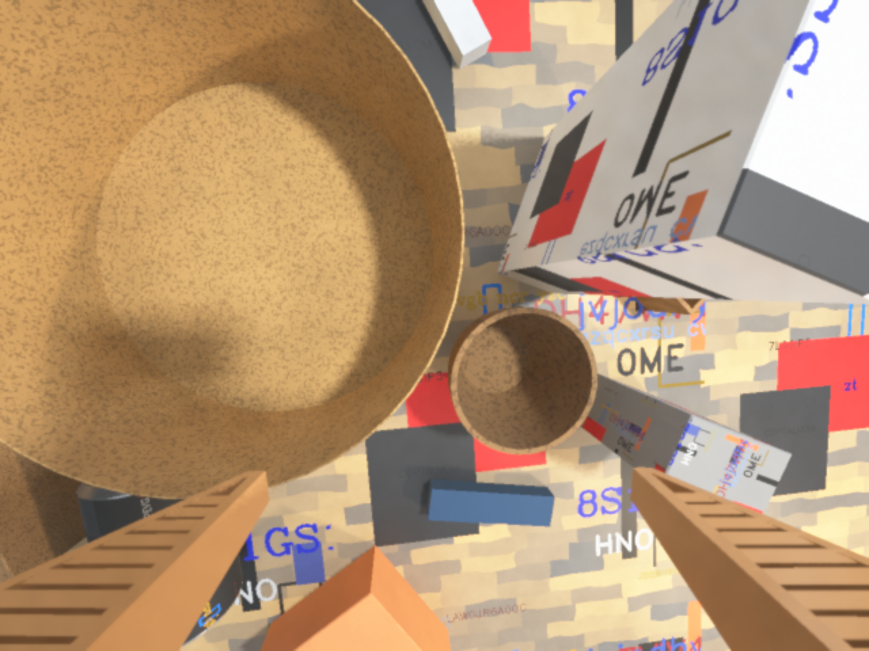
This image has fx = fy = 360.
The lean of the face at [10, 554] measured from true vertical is 1 degree.
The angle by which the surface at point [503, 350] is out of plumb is 90 degrees.
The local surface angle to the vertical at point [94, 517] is 70 degrees.
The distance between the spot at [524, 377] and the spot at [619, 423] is 7.7 centimeters.
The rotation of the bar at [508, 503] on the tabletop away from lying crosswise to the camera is 7 degrees.
